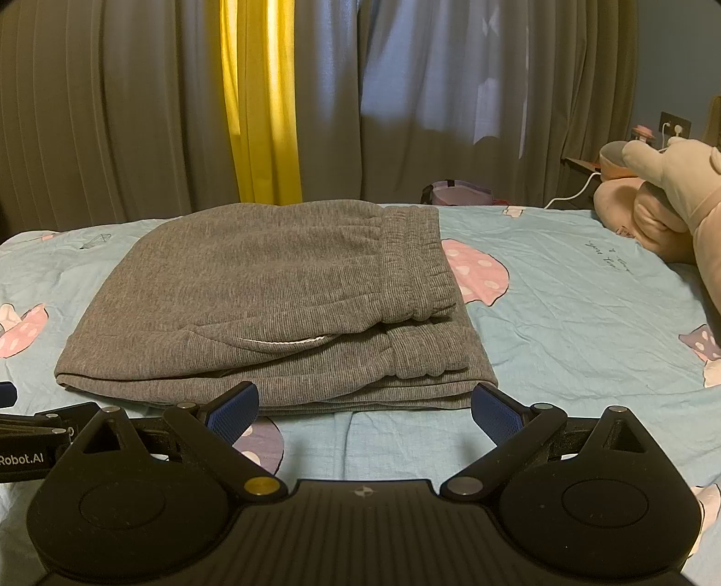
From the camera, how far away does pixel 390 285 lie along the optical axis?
0.233 metres

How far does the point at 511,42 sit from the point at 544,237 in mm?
1036

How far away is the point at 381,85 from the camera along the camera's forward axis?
1026 mm

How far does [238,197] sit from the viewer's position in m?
1.204

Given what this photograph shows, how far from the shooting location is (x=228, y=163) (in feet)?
3.699

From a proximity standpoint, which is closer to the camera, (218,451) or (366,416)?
(218,451)

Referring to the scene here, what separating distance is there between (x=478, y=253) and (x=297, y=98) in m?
0.896

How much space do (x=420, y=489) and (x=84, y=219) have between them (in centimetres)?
158.5

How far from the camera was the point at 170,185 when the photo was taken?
3.506 feet

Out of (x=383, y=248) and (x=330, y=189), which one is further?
(x=330, y=189)

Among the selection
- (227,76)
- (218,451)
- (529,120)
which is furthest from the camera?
(529,120)

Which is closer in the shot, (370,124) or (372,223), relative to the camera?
(372,223)

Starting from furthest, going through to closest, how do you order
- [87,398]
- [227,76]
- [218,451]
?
[227,76]
[87,398]
[218,451]

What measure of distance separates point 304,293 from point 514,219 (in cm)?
43.9

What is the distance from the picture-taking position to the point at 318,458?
210mm

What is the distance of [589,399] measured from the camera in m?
0.235

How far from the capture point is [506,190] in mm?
1295

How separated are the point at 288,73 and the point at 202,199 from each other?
0.555 metres

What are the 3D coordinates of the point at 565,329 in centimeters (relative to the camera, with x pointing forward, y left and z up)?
(30.6, -20.9, -3.6)

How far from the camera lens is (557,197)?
4.163ft

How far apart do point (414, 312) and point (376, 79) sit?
1.076 metres

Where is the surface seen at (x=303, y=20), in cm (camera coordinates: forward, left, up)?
(84.4, 18.4, 88.1)

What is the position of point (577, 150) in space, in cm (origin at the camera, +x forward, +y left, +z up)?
(118.4, -93.3, 62.8)
